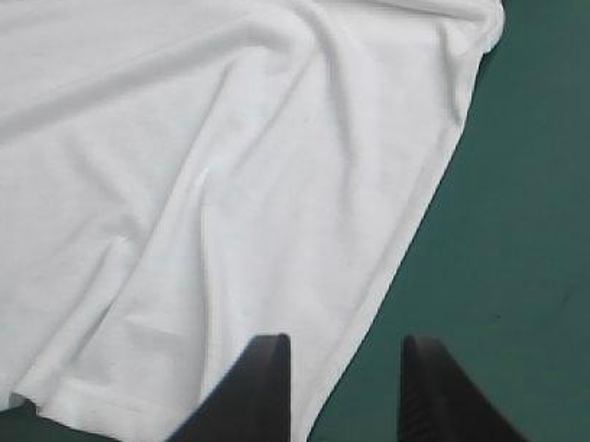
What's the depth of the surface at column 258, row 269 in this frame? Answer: The distance from the camera to the surface at column 258, row 269 is 37.5 centimetres.
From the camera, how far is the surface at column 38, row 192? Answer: The estimated depth of the surface at column 38, row 192 from the camera is 42.4 centimetres.
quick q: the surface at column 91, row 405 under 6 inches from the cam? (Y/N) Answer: N
